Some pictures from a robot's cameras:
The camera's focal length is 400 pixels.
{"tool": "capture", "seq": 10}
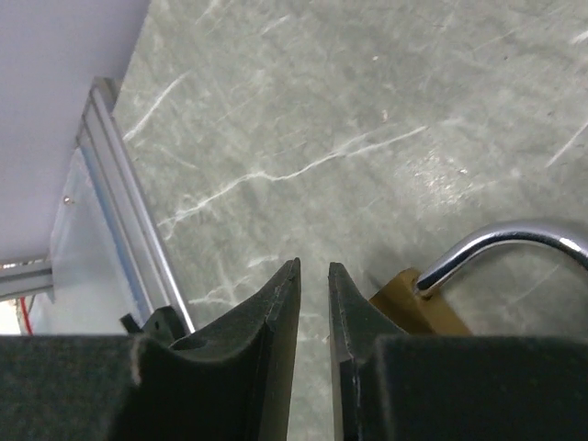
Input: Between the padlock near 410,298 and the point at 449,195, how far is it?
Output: 3.8 cm.
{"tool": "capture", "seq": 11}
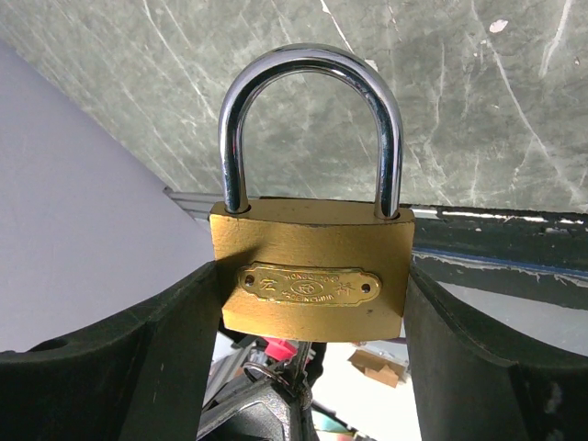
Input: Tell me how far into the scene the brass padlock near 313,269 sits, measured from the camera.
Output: 13.1 cm.
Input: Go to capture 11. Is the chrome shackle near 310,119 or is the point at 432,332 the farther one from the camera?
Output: The chrome shackle near 310,119.
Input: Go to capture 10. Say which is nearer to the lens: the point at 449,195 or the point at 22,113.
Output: The point at 449,195.
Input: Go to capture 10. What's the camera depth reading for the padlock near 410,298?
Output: 13.1 cm.
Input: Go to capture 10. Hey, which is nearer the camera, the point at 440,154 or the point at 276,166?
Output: The point at 440,154.
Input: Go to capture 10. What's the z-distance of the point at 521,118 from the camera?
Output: 11.2 cm.
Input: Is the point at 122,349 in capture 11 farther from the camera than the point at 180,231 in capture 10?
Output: No.
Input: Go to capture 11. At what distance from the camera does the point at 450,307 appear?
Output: 9.3 cm.
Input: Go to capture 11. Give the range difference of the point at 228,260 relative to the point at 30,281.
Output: -46.4 cm.
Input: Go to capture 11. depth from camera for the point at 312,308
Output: 13.8 cm.
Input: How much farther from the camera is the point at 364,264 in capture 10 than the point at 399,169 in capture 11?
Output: 4.5 cm.
